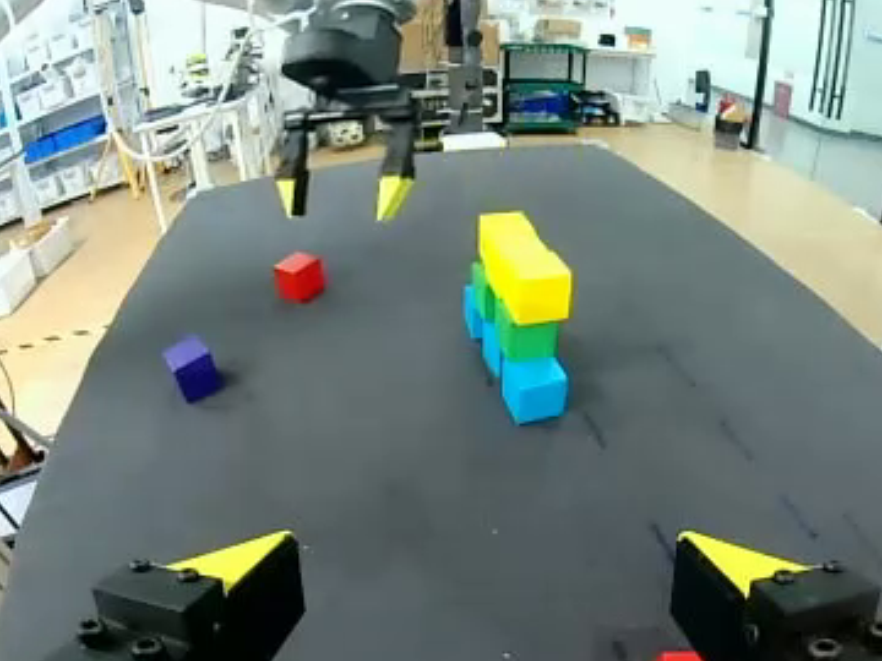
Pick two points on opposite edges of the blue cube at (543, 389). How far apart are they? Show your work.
True size ~ 3.7 cm
Opposite edges: (504, 392), (568, 388)
Size in pixels = sqrt((568 - 504)**2 + (392 - 388)**2) = 64 px
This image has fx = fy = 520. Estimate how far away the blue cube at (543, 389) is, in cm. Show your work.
Depth = focal length * true size / size in pixels = 520 * 3.7 / 64 = 30.1 cm
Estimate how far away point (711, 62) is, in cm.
416.3
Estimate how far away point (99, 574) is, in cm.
20.1
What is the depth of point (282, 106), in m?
3.521
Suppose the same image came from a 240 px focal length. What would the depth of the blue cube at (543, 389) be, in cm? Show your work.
Depth = focal length * true size / size in pixels = 240 * 3.7 / 64 = 13.9 cm
